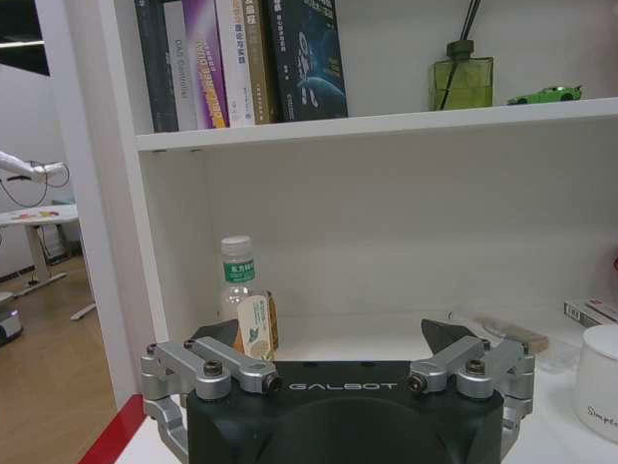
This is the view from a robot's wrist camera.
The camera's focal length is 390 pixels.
> The spot at pixel x=58, y=356 is it farther from camera than the spot at pixel x=239, y=180? Reply YES or NO.
YES
> 840 mm — is the spot at pixel x=279, y=128 closer than that to the camera? Reply YES or NO.
YES
> Estimate how far from the lens the spot at pixel x=204, y=74 is.
Roughly 514 mm
> Estimate the real-world distance between the spot at pixel x=215, y=285 and the spot at pixel x=239, y=180.
Roughly 200 mm
